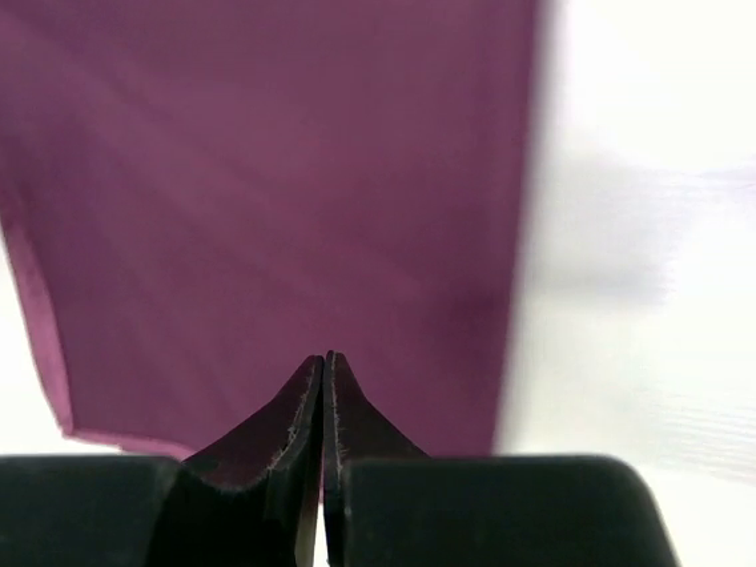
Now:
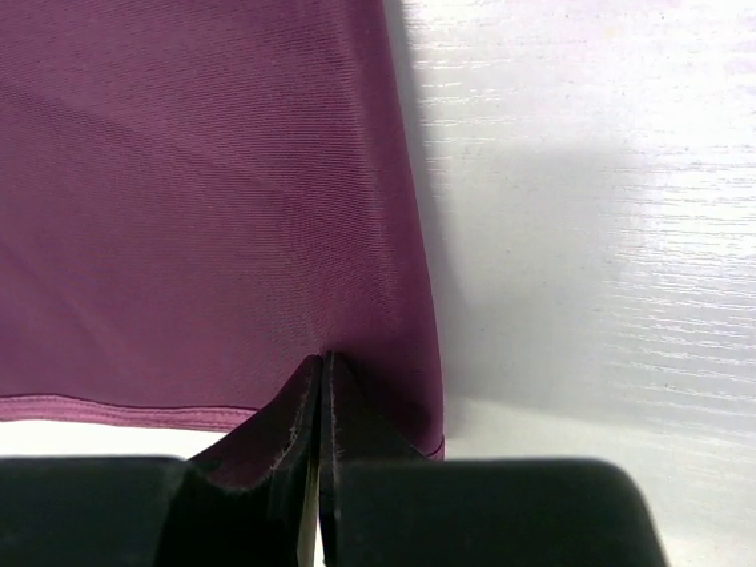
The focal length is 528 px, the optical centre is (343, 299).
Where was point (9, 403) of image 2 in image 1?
hidden
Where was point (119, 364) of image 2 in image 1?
hidden
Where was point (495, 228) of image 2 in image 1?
[551, 373]
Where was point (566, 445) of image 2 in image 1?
hidden
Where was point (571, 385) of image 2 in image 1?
hidden
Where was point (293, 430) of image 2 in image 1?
on the gripper
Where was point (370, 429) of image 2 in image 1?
on the gripper
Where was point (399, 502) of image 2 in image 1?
on the gripper
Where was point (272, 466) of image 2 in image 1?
on the gripper
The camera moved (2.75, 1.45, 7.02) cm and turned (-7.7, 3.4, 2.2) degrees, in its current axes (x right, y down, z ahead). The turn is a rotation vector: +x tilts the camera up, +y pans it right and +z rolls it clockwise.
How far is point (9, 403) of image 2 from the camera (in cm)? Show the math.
Same point in image 1: hidden, so can't triangulate
Depth by eye ≈ 21.1 cm
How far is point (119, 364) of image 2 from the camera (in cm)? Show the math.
Same point in image 1: hidden, so can't triangulate
Depth by eye ≈ 17.7 cm
